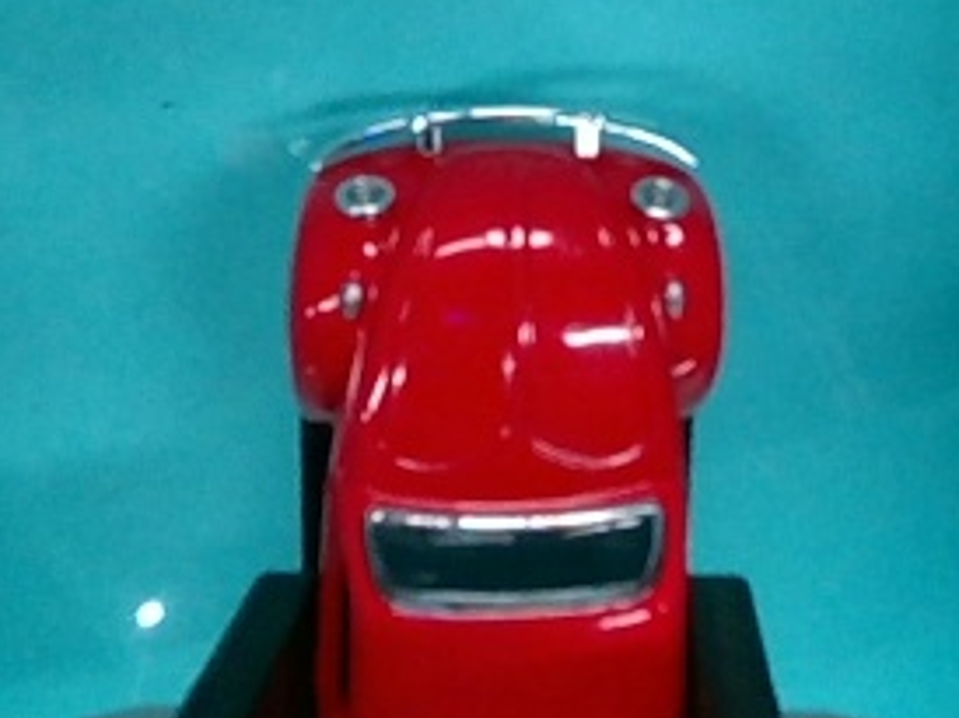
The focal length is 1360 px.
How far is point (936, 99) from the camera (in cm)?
18.0
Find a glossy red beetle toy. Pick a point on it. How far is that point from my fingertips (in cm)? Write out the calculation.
Where the fingertips would meet: at (507, 653), depth: about 16.4 cm
Glossy red beetle toy: at (505, 267), depth: about 14.2 cm
Forward = object depth - fingertip depth = 14.2 - 16.4 = -2.2 cm
Right of the fingertips: about 0.1 cm
Down from the fingertips: about -4.8 cm
Straight-line distance = sqrt(forward^2 + right^2 + down^2) = sqrt((-2.2)^2 + 0.1^2 + (-4.8)^2) = 5.3 cm
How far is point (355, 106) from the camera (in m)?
0.169
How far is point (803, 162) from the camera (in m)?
0.181
